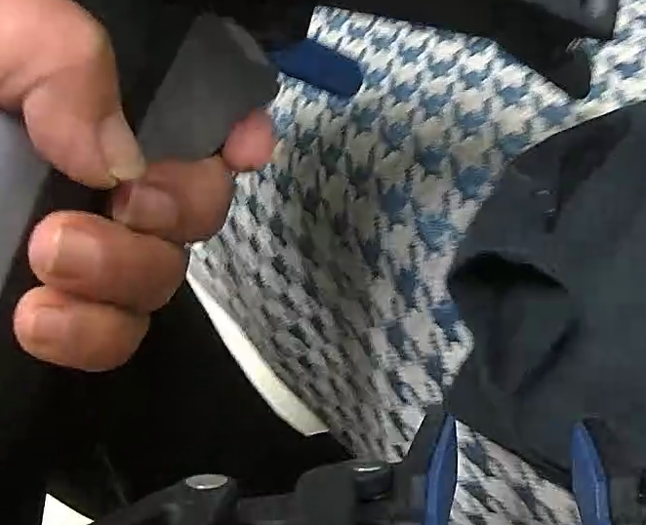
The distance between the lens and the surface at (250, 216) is 364 mm.
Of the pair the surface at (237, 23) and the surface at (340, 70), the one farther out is the surface at (340, 70).
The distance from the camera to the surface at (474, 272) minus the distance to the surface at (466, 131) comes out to -73 mm.
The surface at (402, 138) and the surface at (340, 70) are 38 mm apart.
